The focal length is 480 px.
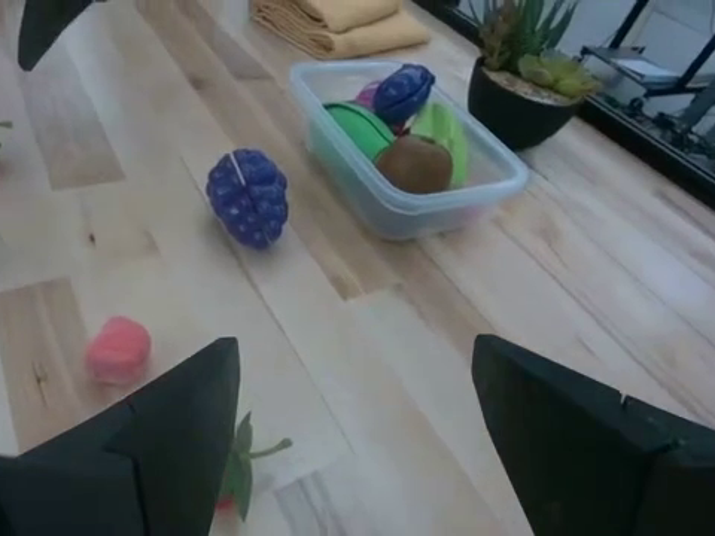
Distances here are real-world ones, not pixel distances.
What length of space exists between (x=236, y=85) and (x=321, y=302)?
0.26m

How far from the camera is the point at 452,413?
0.26 meters

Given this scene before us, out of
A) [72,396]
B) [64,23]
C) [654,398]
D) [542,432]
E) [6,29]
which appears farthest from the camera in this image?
[6,29]

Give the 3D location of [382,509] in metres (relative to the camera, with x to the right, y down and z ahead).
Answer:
(0.011, 0.108, 0.216)

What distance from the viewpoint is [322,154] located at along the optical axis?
0.36 metres

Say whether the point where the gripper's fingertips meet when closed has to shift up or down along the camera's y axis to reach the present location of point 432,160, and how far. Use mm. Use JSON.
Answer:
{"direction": "up", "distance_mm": 86}

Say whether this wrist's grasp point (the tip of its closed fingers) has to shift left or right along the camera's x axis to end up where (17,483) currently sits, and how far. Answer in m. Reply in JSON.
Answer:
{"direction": "left", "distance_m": 0.027}

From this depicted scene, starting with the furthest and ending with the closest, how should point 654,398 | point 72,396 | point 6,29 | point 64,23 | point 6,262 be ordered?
point 6,29 → point 654,398 → point 64,23 → point 6,262 → point 72,396

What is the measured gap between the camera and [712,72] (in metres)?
3.17

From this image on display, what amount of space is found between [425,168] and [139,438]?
269mm

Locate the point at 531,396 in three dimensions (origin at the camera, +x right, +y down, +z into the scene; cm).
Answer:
(2.9, 2.2, 8.5)

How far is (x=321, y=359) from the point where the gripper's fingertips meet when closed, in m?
0.16

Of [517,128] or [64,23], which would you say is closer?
[64,23]

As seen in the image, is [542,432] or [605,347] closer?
[542,432]

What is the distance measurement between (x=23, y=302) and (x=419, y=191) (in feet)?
0.77

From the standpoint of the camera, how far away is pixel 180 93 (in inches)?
16.07

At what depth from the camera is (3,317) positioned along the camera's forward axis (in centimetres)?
22.7

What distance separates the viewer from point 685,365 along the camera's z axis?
33.4 centimetres

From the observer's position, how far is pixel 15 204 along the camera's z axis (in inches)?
10.92

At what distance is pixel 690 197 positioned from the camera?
0.50 meters

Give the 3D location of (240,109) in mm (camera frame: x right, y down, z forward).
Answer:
(-102, -138, 413)

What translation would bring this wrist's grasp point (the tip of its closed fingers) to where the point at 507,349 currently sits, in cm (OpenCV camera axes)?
(2.9, -0.3, -1.1)

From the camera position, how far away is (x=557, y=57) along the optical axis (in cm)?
44.4

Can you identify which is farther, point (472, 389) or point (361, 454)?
point (472, 389)

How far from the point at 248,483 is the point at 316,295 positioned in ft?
0.40

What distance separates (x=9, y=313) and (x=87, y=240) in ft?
0.20

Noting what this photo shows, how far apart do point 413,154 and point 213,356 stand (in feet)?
0.80
